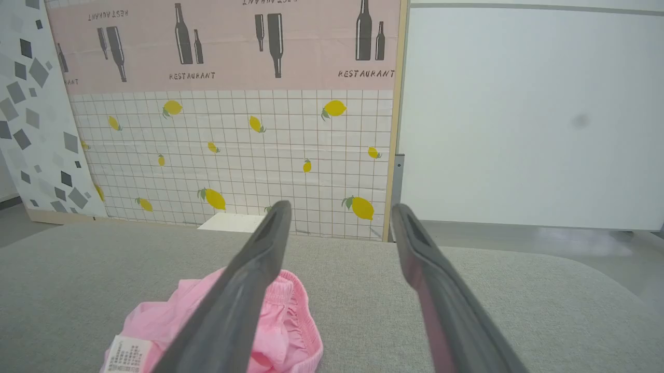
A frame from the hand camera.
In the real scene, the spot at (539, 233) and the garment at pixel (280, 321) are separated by 1.21 meters, point to point.
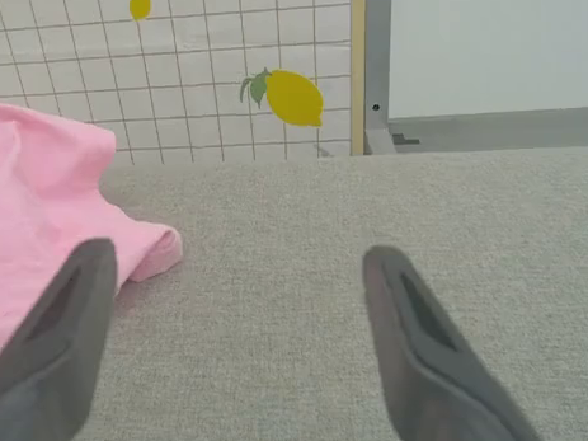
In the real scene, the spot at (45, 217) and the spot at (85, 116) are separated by 0.64 meters, point to point.
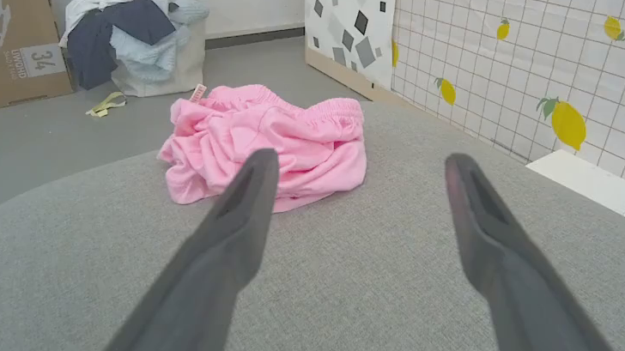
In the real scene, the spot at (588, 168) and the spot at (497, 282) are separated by 0.91 meters, point to point.
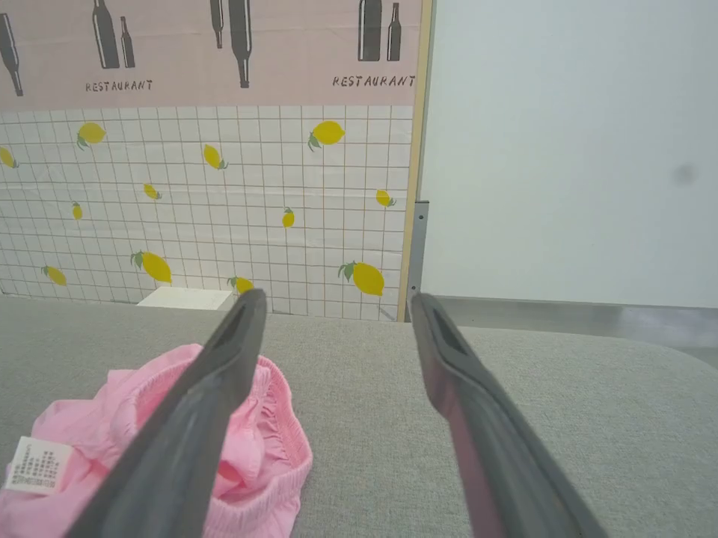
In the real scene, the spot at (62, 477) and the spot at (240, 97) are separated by 0.80 meters, point to point.
